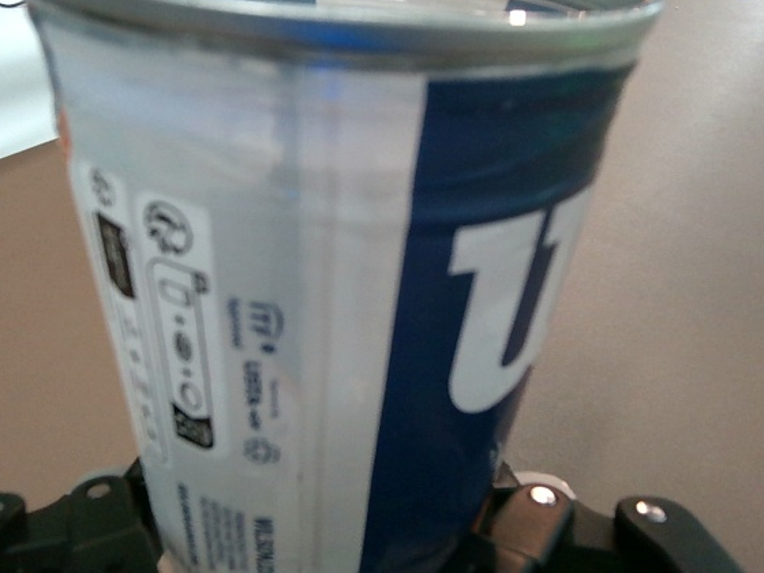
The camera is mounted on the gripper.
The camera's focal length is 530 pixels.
Tell me the gap between the fingertips and the can. Measure in m. Tell me briefly.
Answer:
Around 0.127 metres to the can.
